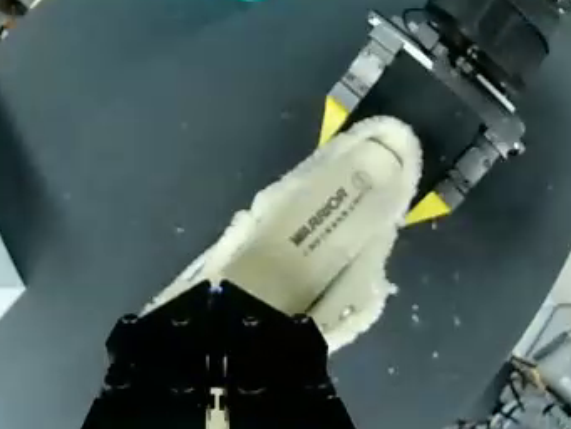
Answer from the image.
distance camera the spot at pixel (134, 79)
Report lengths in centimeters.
30.1cm
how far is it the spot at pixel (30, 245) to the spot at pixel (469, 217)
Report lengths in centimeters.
40.1cm
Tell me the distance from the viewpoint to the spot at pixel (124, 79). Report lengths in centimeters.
30.2cm
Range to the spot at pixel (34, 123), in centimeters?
30.5cm
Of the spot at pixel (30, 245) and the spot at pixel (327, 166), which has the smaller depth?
The spot at pixel (327, 166)
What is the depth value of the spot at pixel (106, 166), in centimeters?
29.0cm
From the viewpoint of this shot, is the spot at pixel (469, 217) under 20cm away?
No
